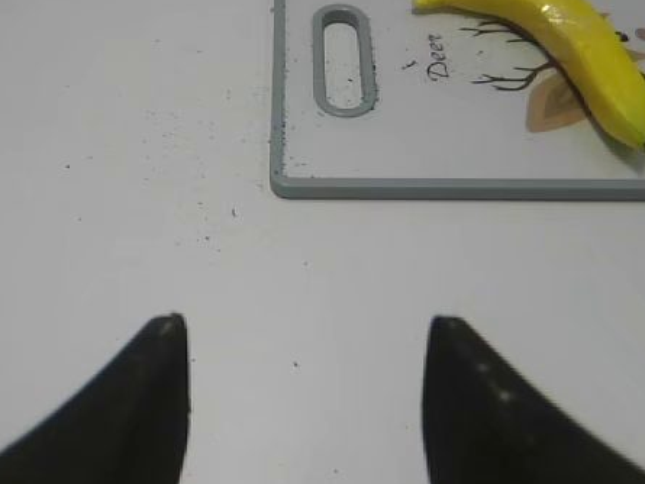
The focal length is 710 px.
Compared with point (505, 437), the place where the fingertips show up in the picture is higher.
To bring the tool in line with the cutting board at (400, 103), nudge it right.
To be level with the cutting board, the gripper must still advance 0.345m.
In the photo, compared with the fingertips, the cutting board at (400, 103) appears higher.
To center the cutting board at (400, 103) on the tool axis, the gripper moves 0.065m to the right and 0.041m down.
